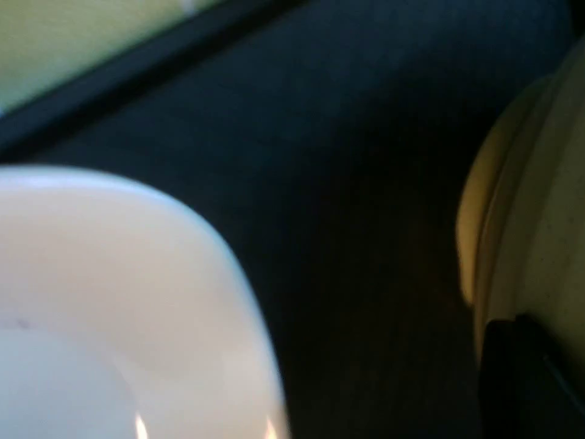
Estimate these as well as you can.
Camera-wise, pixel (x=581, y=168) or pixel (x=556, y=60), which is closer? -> Pixel (x=581, y=168)
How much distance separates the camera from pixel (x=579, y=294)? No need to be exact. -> 88 mm
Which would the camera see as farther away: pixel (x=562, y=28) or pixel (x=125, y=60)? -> Pixel (x=562, y=28)
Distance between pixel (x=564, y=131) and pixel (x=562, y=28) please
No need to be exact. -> 167 mm
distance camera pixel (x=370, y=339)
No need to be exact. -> 194 mm
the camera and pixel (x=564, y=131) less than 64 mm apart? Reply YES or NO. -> NO
